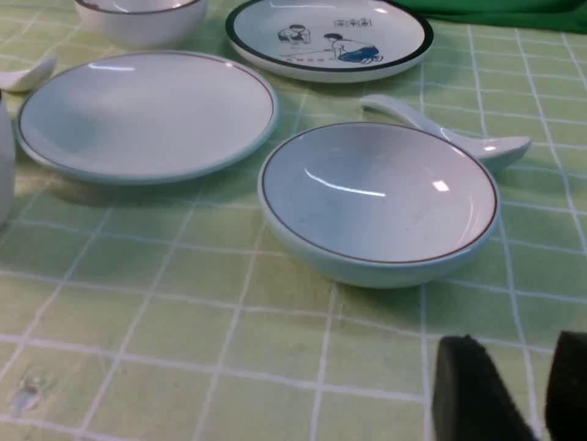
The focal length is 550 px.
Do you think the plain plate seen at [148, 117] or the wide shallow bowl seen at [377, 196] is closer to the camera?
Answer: The wide shallow bowl.
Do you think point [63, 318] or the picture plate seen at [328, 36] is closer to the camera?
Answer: Point [63, 318].
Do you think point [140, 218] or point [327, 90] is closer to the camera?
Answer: Point [140, 218].
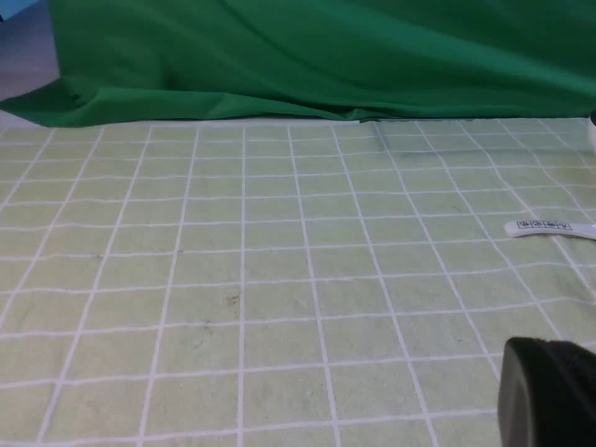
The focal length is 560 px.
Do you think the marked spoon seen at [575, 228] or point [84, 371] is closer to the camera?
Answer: Point [84, 371].
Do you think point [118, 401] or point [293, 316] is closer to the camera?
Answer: Point [118, 401].
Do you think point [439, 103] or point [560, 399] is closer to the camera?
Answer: Point [560, 399].
